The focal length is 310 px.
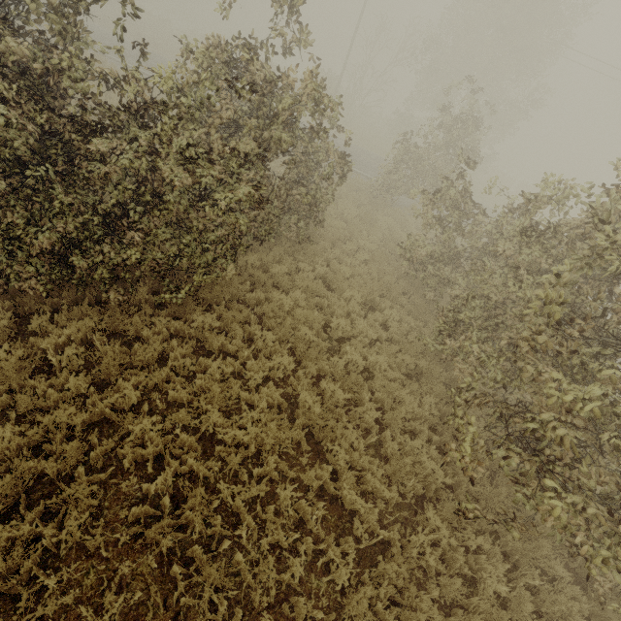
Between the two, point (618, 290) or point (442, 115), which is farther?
point (442, 115)

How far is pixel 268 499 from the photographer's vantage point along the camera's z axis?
16.5ft

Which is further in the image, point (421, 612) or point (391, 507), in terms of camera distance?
point (391, 507)

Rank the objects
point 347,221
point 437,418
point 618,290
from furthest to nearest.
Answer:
point 347,221
point 437,418
point 618,290

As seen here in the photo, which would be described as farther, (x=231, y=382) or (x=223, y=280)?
(x=223, y=280)

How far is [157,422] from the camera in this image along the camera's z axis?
5.24 metres

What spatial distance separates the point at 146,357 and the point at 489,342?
7007 mm

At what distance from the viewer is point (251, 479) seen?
5164mm

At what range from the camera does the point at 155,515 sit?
4.43 metres

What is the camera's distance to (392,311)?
9.25 m

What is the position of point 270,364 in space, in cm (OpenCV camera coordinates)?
(-83, 111, 639)

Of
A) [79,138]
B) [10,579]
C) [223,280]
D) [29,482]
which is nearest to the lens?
[10,579]

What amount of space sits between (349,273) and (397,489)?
6.37m

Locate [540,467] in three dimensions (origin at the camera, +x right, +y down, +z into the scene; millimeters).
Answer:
(3363, 2287, 4531)

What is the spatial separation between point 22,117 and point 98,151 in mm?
907

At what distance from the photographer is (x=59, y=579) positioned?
3.69 metres

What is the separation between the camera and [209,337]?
6.49 metres

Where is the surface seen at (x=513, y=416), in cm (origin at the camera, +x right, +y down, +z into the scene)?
(364, 190, 556)

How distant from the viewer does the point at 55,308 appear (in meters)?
6.30

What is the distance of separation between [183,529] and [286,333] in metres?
4.13

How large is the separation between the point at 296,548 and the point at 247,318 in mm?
4755

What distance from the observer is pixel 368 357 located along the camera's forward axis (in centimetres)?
775
